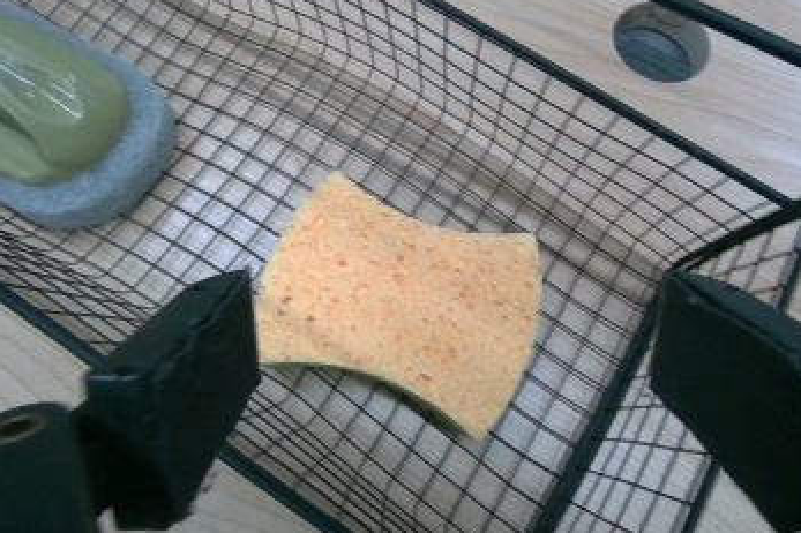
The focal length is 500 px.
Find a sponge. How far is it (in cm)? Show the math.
Location: (409, 303)
Opposite edges: (270, 254), (531, 347)
Span in the image = sqrt((531 - 270)^2 + (347 - 254)^2) = 277 px
Physical span: about 10.0 cm
Depth = focal length * physical span / span in the image = 500 * 10.0 / 277 = 18.1 cm
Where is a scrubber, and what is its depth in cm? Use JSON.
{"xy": [28, 100], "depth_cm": 18.8}
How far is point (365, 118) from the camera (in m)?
0.236
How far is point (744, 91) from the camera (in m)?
0.247
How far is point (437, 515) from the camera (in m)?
0.187
